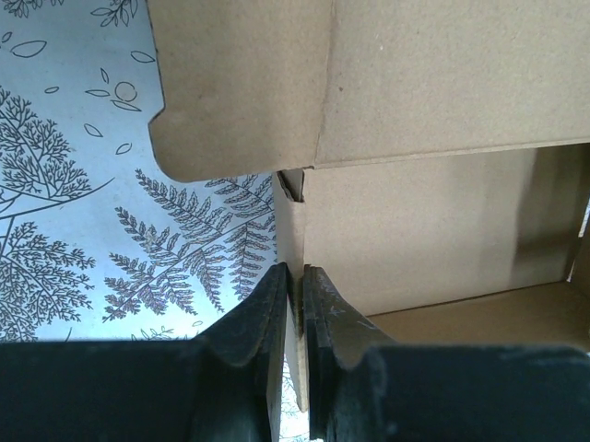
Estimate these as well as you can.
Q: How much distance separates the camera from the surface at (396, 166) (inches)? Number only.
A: 6.8
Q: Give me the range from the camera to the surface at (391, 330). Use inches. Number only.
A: 7.8
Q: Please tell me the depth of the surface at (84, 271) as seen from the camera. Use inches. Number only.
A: 6.6
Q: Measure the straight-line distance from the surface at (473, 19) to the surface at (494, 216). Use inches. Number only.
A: 4.6
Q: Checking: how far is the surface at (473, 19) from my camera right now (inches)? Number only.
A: 4.2
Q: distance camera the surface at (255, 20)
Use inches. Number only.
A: 3.7
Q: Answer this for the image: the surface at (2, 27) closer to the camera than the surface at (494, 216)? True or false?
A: true
